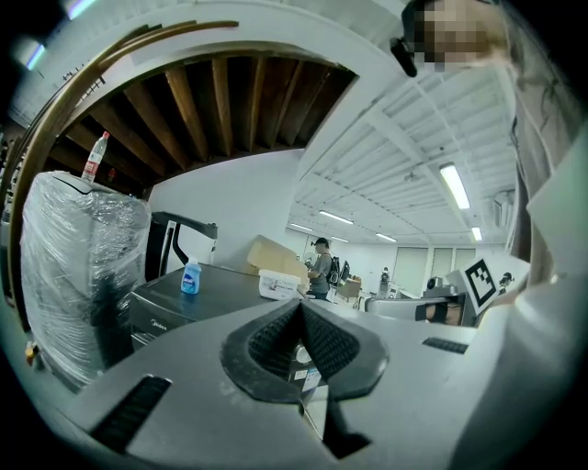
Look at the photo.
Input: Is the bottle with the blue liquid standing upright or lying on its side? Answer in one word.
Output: Upright
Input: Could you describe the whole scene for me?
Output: A wide fisheye view looks past a dark gripper into a bright room with white walls, a white ceiling and long strip lights. On the left, a tall stack wrapped in clear plastic stands beneath a wooden-beamed structure, next to a dark surface holding a bottle of blue liquid, a white container and some cardboard. A person in a cap stands further back, and another person with a blurred face is close by at the upper right, above a black-and-white square marker.
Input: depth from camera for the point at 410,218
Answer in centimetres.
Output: Maybe 305 centimetres.
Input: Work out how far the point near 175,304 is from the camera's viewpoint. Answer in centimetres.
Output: Estimated at 26 centimetres.
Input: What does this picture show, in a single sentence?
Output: It shows a fisheye view from a gripper in a bright, white-walled workspace, with a plastic-wrapped stack on the left, a dark surface with a few items on it, and people nearby and in the background.
